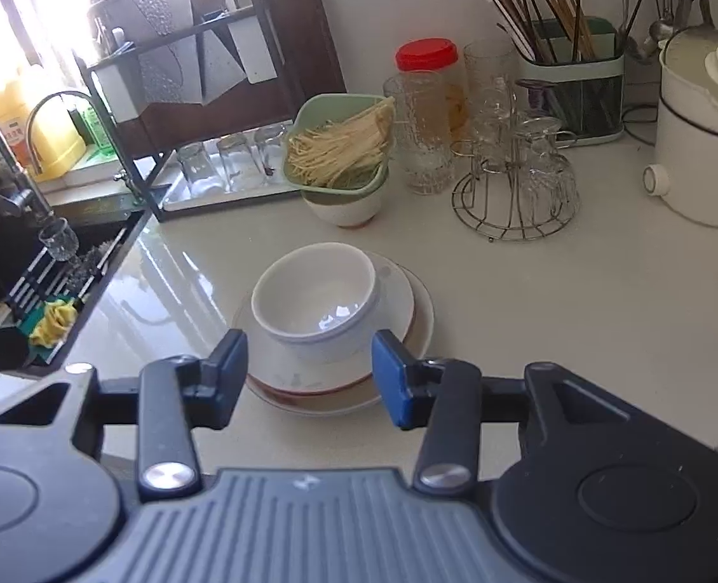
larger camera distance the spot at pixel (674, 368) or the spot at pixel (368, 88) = The spot at pixel (368, 88)
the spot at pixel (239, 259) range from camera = 63 cm
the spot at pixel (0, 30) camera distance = 74 cm
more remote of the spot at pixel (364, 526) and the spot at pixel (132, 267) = The spot at pixel (132, 267)
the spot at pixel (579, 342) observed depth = 43 cm
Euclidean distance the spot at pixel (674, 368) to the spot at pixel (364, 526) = 45 cm
